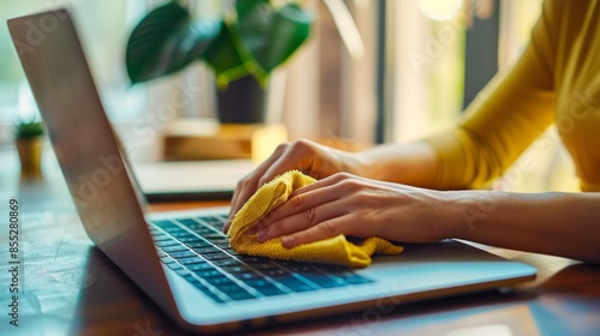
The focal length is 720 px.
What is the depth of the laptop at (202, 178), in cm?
128.2
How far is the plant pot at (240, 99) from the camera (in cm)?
202.0
